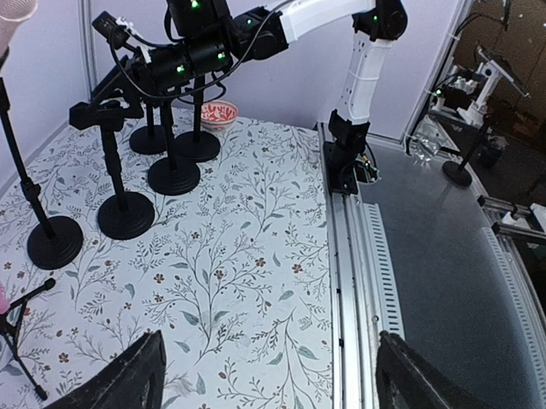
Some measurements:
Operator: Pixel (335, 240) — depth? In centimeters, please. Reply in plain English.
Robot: The range from the camera to pixel (335, 240) is 56.0 centimeters.
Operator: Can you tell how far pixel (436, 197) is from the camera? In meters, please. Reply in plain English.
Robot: The range from the camera to pixel (436, 197) is 0.726 meters.
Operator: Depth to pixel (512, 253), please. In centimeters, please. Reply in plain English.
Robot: Pixel (512, 253) lies at roughly 62.2 centimeters from the camera.
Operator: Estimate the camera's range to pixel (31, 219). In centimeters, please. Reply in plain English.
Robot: The distance between the lens and pixel (31, 219) is 45.1 centimeters.
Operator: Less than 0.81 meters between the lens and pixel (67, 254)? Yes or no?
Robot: yes
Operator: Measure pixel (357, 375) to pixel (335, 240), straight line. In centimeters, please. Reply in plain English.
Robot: Pixel (357, 375) and pixel (335, 240) sit about 25.7 centimeters from each other.
